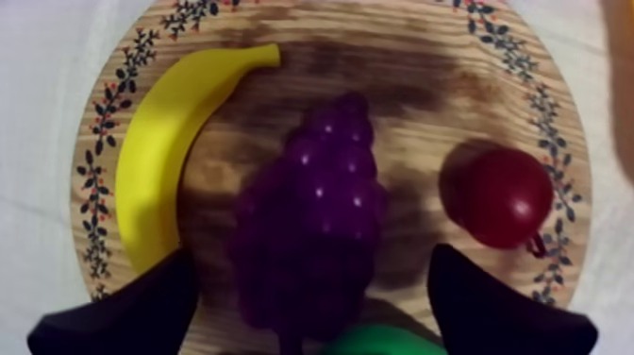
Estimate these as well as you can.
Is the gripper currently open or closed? The gripper is open.
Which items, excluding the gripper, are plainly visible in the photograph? Banana, purple grapes, red round object, green object, round decorated board, white cloth
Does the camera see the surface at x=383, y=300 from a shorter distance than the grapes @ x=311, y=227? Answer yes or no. no
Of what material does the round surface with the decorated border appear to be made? It appears to be made of wood, as a grain pattern is visible.
